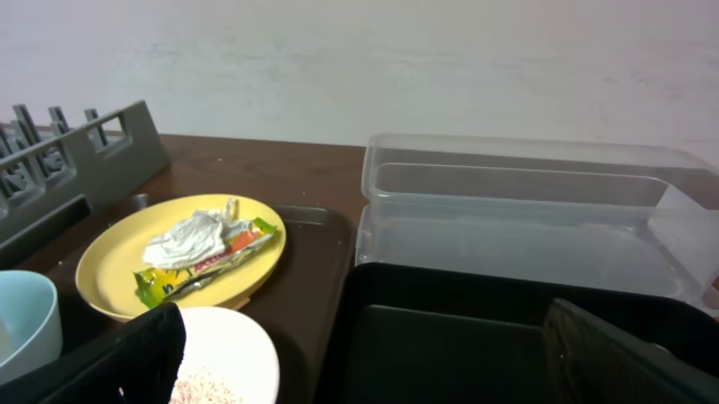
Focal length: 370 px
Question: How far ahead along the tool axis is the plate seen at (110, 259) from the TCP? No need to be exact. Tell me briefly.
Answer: 221 millimeters along the approach axis.

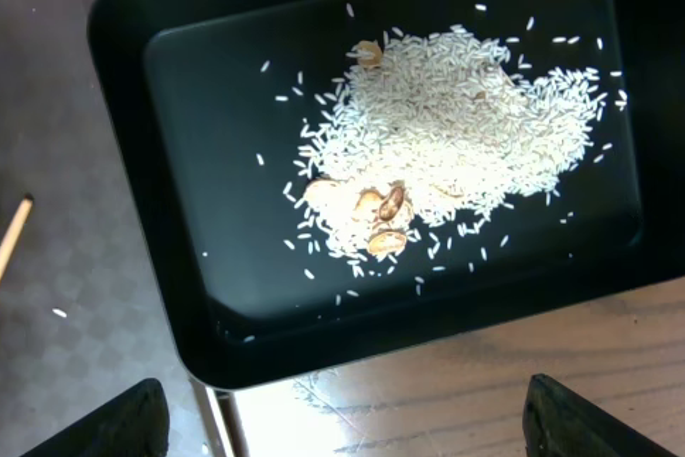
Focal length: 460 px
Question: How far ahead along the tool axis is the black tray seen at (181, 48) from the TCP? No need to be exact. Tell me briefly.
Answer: 179 millimeters along the approach axis.

